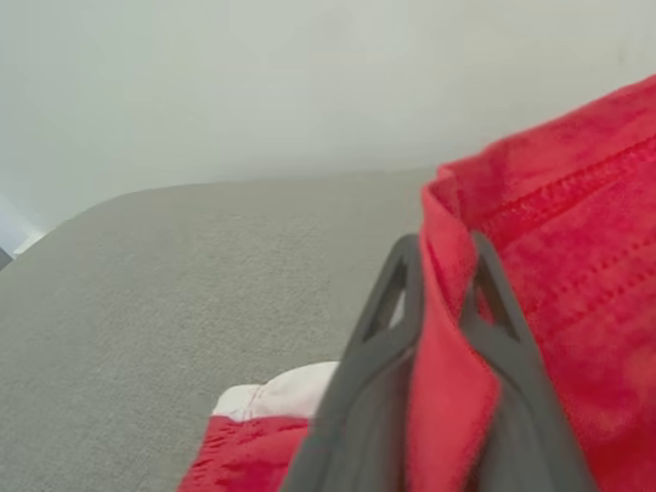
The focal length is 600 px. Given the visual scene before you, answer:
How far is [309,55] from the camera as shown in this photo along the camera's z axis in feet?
1.984

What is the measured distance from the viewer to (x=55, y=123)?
93.4cm

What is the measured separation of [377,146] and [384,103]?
0.177 ft

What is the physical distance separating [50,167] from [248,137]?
0.439 metres

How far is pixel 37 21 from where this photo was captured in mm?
810

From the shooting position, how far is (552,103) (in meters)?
0.486

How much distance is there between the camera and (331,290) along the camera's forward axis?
38.5 centimetres

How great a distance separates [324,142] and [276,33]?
12.3cm

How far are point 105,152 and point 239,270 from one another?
0.521m

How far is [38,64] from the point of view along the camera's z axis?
2.846 feet

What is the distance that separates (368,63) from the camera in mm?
569

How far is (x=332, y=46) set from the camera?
583 mm

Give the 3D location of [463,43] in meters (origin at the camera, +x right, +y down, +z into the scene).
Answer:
(0.116, -0.177, 0.500)

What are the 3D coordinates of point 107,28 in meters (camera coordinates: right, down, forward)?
(-0.248, -0.251, 0.746)

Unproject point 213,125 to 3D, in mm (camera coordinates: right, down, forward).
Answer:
(-132, -144, 753)

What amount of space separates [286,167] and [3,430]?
15.40 inches

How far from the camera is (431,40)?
1.693 ft
